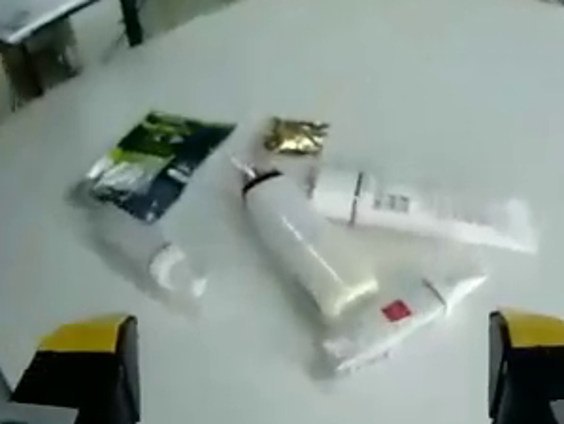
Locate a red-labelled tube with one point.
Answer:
[397, 323]

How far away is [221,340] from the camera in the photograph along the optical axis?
0.854 feet

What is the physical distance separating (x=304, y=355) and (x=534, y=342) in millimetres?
190

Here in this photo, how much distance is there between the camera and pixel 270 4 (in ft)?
2.386

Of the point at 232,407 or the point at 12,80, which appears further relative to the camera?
the point at 12,80

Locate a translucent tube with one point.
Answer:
(295, 244)

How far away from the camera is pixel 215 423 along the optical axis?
0.220 metres

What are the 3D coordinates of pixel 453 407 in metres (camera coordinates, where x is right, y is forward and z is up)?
(0.102, 0.212, -0.127)

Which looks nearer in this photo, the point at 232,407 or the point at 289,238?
the point at 232,407

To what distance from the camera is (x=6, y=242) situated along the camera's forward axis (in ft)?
1.067

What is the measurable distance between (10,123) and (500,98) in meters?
0.681

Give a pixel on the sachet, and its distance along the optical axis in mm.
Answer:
(151, 163), 387 mm

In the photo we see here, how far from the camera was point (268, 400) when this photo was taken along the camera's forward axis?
9.04 inches

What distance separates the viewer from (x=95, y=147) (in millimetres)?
419

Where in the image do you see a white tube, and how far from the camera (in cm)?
[423,213], 29.3 cm

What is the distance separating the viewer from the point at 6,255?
0.314 metres

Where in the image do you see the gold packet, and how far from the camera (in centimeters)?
[295,138], 40.3 centimeters

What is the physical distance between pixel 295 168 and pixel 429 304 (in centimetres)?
18.9

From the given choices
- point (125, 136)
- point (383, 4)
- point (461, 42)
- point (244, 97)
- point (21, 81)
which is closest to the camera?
point (125, 136)

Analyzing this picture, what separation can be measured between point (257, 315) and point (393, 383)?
0.334 ft

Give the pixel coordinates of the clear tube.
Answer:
(151, 257)

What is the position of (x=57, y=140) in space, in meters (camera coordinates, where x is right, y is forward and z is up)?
(-0.280, 0.435, 0.077)

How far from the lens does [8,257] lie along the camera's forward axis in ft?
1.022
